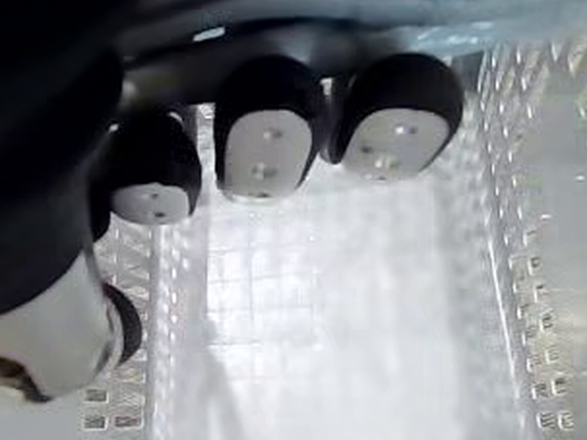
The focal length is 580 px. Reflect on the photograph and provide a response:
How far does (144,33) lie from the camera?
80 millimetres

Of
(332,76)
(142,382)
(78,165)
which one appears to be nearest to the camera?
(78,165)

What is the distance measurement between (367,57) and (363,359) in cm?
28.6

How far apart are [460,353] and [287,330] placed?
94 millimetres

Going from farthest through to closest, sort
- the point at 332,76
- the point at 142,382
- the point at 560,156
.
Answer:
the point at 142,382
the point at 560,156
the point at 332,76

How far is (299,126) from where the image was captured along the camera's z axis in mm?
92

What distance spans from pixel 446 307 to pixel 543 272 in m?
0.089

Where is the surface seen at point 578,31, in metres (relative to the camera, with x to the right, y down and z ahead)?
(0.040, -0.027, 0.097)

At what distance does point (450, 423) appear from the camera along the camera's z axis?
344 mm

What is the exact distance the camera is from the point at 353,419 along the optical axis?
35.1 centimetres

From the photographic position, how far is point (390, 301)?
366 mm

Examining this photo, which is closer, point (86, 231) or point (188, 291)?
point (86, 231)

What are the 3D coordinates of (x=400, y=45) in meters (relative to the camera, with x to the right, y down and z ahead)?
(0.015, -0.026, 0.094)

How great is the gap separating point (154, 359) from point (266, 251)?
0.100 m

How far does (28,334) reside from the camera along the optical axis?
0.270ft

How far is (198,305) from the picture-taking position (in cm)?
37.3

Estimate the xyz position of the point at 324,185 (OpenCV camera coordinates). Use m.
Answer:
(0.018, -0.022, 0.388)

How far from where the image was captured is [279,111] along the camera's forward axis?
89 mm

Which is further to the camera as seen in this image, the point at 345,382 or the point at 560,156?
the point at 345,382

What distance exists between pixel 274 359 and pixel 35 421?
0.156m

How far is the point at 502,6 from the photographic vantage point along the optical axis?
8.7 centimetres

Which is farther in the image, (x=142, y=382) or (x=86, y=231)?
(x=142, y=382)

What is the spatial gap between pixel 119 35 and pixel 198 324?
32.3cm
